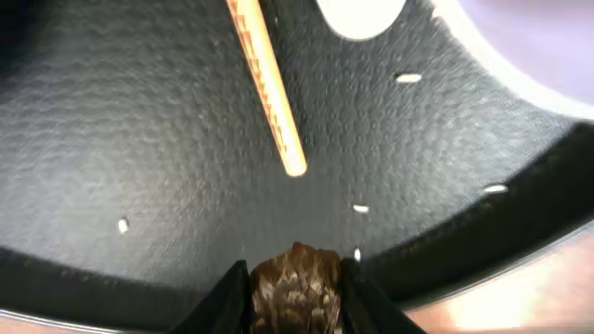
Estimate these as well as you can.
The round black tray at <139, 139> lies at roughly 10.8 cm from the camera.
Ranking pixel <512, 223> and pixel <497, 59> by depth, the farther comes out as pixel <512, 223>.
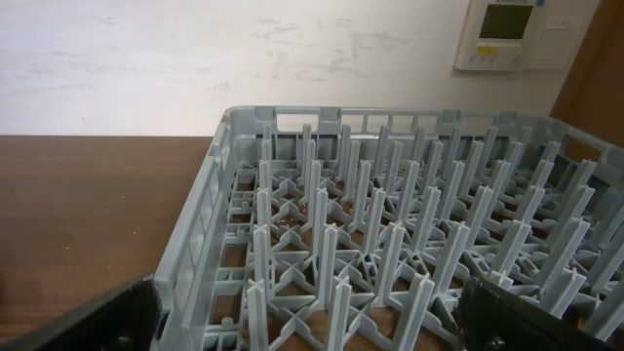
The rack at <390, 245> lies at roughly 25.8 cm from the camera.
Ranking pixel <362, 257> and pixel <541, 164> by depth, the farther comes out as pixel <541, 164>.
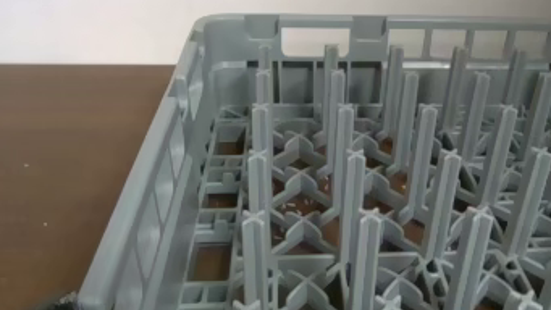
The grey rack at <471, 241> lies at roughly 25.1 cm from the camera.
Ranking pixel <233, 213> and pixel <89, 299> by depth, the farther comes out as pixel <233, 213>.
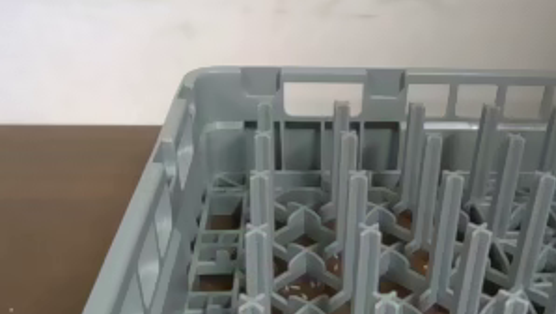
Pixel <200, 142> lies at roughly 43.5 cm from the camera.
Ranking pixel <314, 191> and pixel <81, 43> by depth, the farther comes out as pixel <81, 43>.
